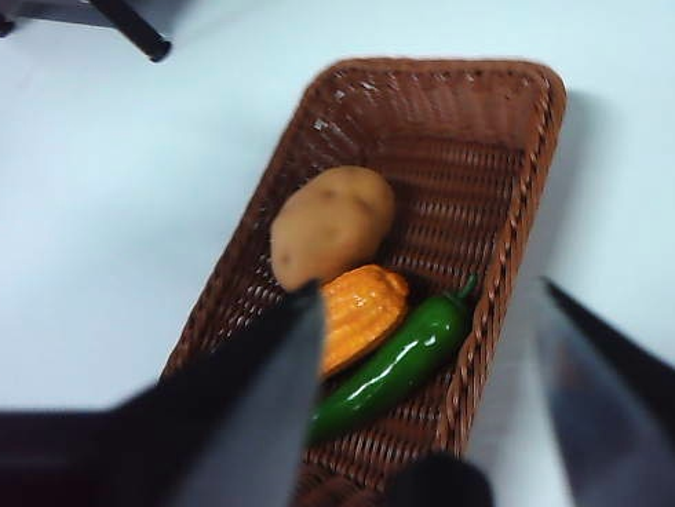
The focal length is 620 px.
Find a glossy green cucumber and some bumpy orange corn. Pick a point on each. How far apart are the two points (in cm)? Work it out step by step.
Glossy green cucumber: at (393, 367), depth ≈ 33.6 cm
Bumpy orange corn: at (357, 316), depth ≈ 34.3 cm
Difference across the image ≈ 3.3 cm
Depth difference = 34.3 − 33.6 = 0.7 cm
Distance = √(difference across the image² + depth difference²) = √(3.3² + 0.7²) = 3.4 cm
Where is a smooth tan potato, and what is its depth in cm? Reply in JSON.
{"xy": [332, 225], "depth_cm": 36.7}
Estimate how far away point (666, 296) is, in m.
0.347
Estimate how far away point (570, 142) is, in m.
0.420
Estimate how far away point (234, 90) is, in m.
0.588
